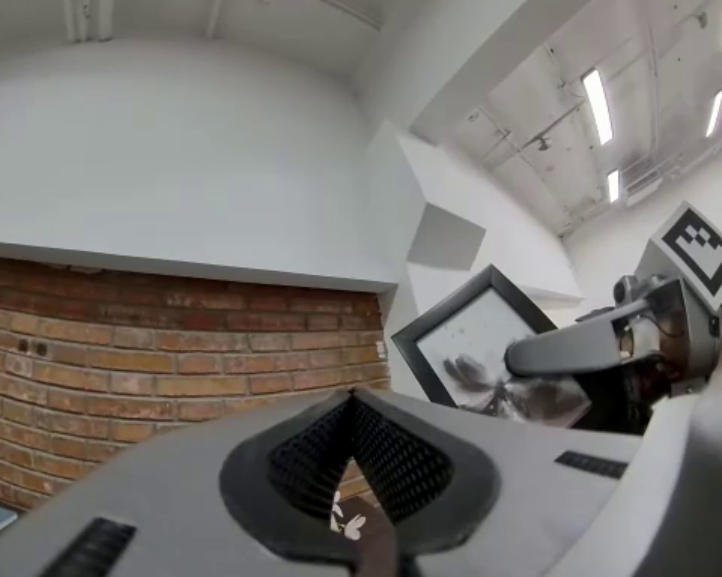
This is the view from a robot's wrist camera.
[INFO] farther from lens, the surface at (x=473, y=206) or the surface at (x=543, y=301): The surface at (x=543, y=301)
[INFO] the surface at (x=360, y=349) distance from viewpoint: 78.0 centimeters
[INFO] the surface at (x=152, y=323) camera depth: 46.6 centimeters
